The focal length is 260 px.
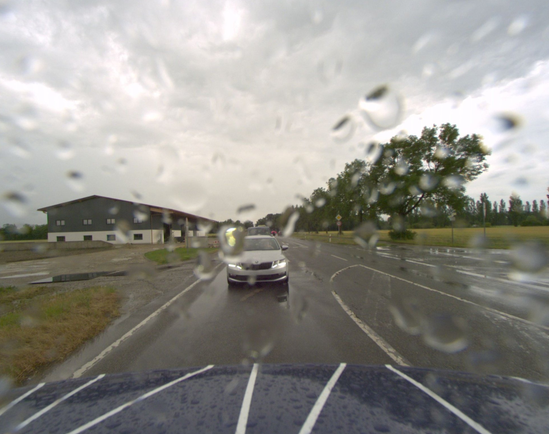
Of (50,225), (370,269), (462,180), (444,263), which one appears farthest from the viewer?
(50,225)

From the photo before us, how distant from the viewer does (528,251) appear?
19205 millimetres

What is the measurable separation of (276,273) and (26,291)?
10138mm

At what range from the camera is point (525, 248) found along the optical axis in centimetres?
1966

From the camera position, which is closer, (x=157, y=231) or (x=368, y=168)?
(x=368, y=168)

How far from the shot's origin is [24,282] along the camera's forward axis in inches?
473

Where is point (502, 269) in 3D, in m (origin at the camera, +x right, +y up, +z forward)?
(9.18, -2.16, 11.00)

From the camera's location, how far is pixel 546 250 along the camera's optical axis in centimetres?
1899

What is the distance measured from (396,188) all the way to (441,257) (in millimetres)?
14874

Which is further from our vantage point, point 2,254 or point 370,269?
point 2,254

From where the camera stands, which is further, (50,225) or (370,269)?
(50,225)

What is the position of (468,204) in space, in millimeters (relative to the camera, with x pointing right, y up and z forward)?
(18521, 1089, 26267)

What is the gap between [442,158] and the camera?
28753 mm

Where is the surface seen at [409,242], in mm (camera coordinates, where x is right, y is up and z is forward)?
(14407, -2825, 28723)

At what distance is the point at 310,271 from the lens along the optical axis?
1046 cm

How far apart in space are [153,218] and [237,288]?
2066 inches

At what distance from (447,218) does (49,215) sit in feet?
225

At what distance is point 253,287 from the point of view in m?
7.07

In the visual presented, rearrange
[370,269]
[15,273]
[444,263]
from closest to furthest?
[370,269]
[444,263]
[15,273]

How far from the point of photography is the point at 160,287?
796 cm

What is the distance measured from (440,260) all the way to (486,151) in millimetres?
21966

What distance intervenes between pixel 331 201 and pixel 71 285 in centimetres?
4934

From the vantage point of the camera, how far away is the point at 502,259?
1422 centimetres
